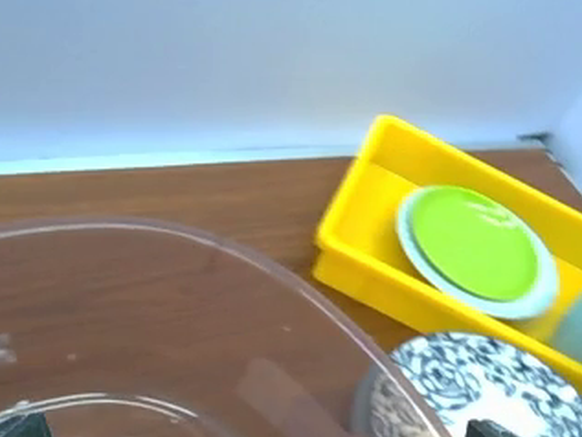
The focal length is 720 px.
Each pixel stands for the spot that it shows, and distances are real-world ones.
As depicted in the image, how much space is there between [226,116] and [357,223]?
0.582 ft

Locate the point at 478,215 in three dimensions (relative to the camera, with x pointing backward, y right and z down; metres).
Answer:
(-0.781, 0.203, -0.002)

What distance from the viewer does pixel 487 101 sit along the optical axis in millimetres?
954

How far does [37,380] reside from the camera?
0.52 m

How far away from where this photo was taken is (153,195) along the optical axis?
2.322 ft

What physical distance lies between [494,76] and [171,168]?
435mm

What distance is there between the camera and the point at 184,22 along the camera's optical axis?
2.204ft

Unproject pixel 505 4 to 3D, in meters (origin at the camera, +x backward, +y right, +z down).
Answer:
(-0.838, 0.242, -0.238)

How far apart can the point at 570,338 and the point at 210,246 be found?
1.303 feet

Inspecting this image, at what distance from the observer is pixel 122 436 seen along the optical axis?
513mm

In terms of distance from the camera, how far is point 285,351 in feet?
1.57

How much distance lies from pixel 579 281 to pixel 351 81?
1.142ft

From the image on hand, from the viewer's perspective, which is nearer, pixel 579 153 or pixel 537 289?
pixel 537 289

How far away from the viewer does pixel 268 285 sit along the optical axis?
463 millimetres

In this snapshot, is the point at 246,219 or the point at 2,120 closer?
the point at 2,120

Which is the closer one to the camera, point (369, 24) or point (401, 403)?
point (401, 403)

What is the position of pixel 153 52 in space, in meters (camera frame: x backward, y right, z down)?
(-0.680, -0.126, -0.150)

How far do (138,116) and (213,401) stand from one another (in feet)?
1.05

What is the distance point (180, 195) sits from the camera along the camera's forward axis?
2.364 ft

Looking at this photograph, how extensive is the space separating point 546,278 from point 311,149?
0.30 meters

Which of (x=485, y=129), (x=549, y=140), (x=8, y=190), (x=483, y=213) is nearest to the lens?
(x=8, y=190)

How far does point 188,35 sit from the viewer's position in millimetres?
683

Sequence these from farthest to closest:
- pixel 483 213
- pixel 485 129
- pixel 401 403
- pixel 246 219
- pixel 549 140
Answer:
pixel 549 140 > pixel 485 129 > pixel 483 213 > pixel 246 219 > pixel 401 403
